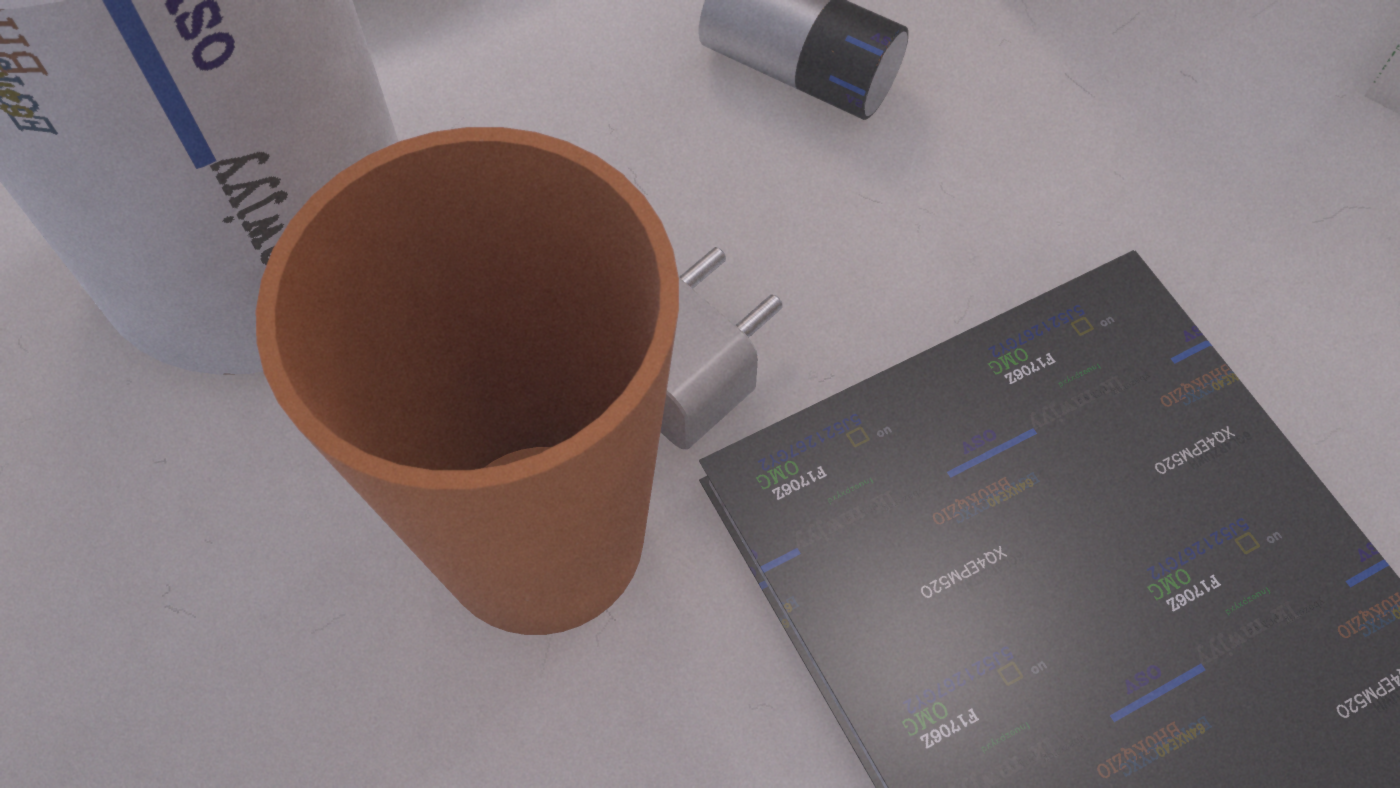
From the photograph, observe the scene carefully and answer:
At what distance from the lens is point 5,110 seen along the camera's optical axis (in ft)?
0.770

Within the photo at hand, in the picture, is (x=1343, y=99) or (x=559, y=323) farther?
(x=1343, y=99)

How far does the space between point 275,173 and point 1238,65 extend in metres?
0.258

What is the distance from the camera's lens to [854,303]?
33.5 cm

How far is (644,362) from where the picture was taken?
0.208 m

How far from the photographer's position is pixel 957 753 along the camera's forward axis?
0.895 feet

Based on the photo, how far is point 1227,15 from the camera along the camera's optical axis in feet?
1.240

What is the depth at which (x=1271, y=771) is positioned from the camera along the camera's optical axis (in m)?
0.271

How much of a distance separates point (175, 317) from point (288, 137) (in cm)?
5.8

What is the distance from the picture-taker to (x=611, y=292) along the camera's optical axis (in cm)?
24.9

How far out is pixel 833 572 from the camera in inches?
11.44

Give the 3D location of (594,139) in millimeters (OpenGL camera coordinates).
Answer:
(-28, 68, -359)

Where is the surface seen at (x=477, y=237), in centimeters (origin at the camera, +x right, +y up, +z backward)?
(-4.1, 2.9, -24.9)

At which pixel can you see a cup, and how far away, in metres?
(484,361), 0.281 metres

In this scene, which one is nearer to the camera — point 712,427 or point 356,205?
point 356,205

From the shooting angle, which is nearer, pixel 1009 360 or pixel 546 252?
pixel 546 252

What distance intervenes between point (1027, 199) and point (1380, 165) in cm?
9.5

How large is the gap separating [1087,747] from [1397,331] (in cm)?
14.0
